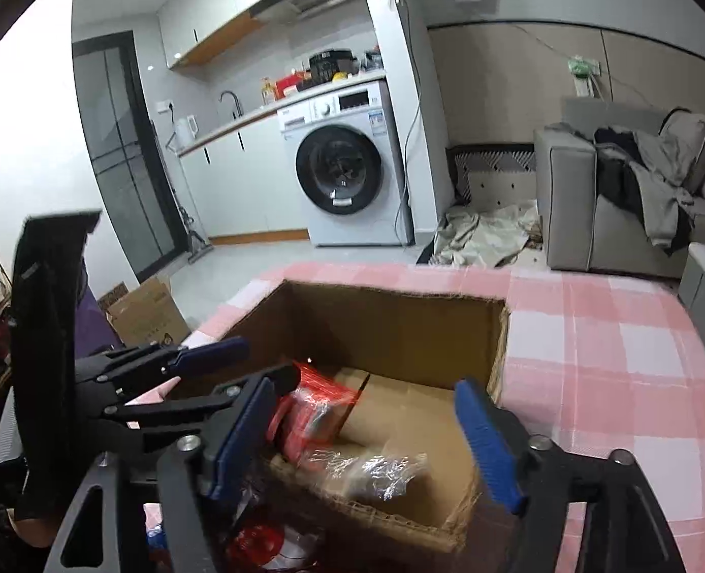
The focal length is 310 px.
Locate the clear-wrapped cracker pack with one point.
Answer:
(375, 470)

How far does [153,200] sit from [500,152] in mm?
2825

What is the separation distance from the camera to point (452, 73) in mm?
1651

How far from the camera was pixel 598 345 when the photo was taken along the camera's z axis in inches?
10.30

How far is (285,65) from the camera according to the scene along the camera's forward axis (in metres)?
2.005

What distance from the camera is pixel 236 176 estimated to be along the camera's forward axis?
2.199 meters

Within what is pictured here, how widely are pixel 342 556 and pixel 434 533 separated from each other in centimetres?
12.0

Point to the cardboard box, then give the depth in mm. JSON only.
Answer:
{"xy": [401, 322], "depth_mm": 260}

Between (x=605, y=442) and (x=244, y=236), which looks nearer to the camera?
(x=605, y=442)

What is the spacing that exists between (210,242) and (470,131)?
8.120 ft

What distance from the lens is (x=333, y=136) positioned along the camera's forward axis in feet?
5.206

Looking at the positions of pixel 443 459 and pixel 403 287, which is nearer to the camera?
pixel 443 459

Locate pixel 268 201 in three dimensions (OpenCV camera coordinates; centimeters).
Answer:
(-61.5, -62.4, 218.1)

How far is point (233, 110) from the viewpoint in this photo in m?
2.436

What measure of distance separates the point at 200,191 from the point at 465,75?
2.326 meters

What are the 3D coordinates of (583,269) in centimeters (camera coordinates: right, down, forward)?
(102.0, -8.7, 110.6)

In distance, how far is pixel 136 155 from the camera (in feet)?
6.849

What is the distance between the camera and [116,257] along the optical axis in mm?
1465

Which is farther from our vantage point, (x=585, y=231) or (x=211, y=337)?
(x=585, y=231)

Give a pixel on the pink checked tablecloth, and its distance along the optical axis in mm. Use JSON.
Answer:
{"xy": [604, 358], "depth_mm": 245}
